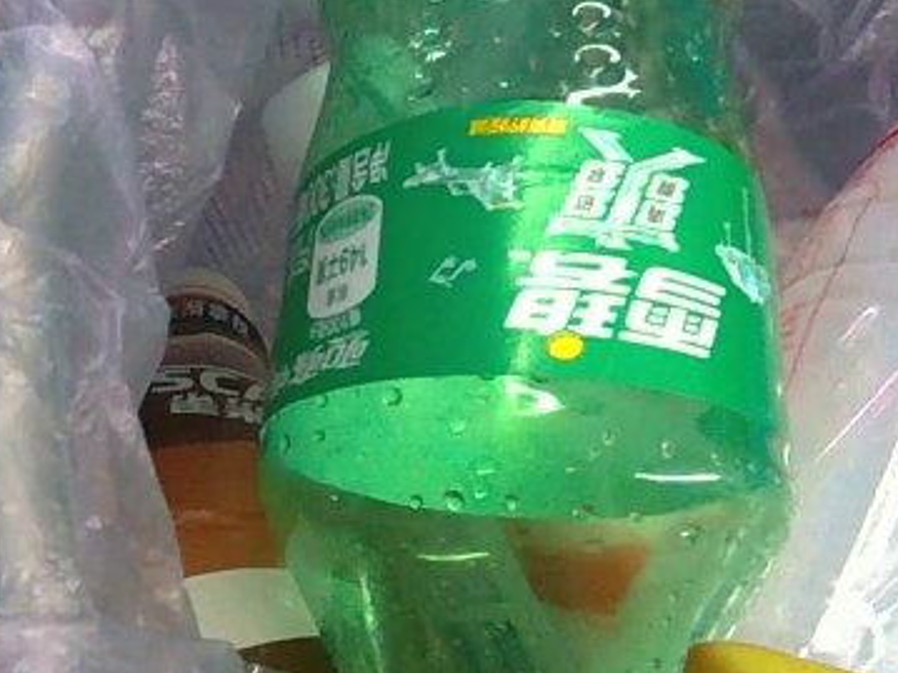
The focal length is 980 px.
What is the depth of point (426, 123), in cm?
11.0
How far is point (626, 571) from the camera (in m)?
0.093
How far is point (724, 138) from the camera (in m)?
0.112
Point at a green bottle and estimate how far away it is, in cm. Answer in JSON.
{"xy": [529, 449], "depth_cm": 9.4}
